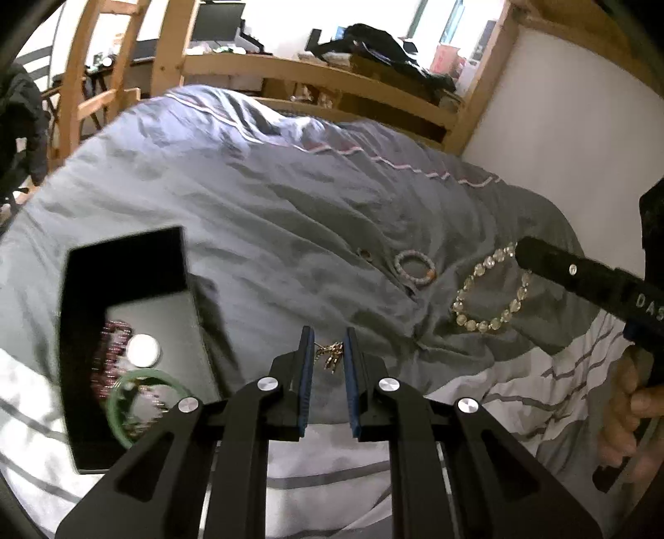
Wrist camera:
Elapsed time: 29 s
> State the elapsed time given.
The elapsed time is 29 s.
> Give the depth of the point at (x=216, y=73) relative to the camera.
51.6 centimeters
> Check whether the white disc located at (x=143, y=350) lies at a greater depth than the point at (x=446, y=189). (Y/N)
N
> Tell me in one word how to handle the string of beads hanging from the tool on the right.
Gently
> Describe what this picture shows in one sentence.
Black gripper jaws hold a small gold-coloured item above a grey bed with jewellery on it, while a hand at the right holds a black tool with a beaded bracelet hanging from it.
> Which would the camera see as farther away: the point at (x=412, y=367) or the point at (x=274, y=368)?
the point at (x=412, y=367)
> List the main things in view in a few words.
Grippers, bracelets, black box, bed, wooden frame
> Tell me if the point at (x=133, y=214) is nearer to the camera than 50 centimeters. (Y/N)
Y
